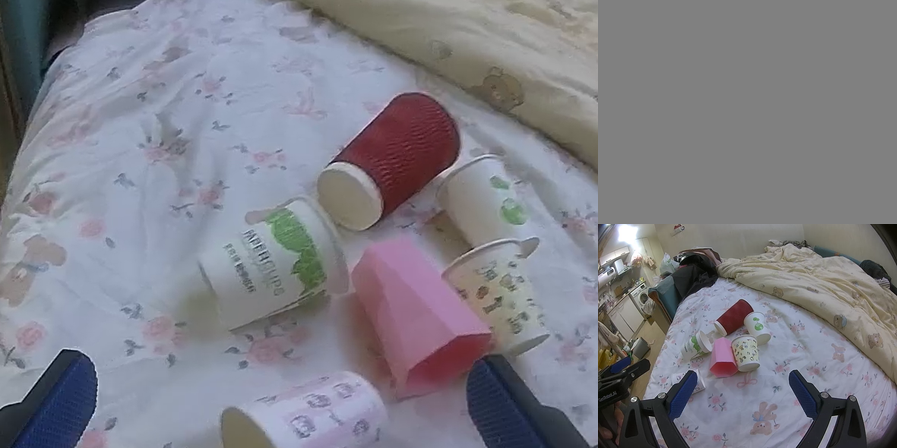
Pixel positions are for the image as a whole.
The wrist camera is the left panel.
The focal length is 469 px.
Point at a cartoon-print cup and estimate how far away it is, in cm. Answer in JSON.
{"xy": [498, 294], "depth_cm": 28.1}
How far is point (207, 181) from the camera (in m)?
0.41
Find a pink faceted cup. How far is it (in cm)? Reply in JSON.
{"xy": [415, 320], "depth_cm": 26.9}
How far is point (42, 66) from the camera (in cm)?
48.6
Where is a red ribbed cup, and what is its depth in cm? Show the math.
Location: (392, 161)
Edge pixels: (357, 134), (417, 193)
Size in the image = sqrt((417 - 357)^2 + (193 - 134)^2) = 84 px
Actual size ≈ 7.2 cm
Distance from the camera = focal length * actual size / size in the image = 469 * 7.2 / 84 = 40.2 cm
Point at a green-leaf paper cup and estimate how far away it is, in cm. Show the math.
Location: (270, 263)
Edge pixels: (209, 284), (338, 239)
Size in the image = sqrt((338 - 209)^2 + (284 - 239)^2) = 137 px
Actual size ≈ 8.4 cm
Distance from the camera = focal length * actual size / size in the image = 469 * 8.4 / 137 = 28.8 cm
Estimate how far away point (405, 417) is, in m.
0.28
